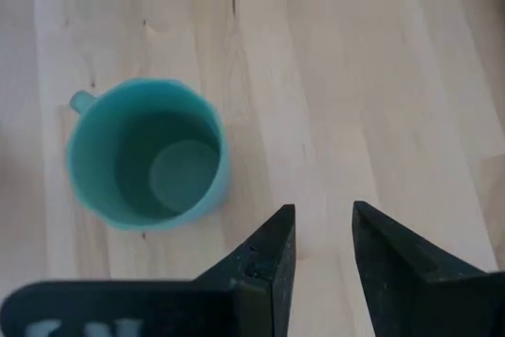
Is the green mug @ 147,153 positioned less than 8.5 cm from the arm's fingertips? no
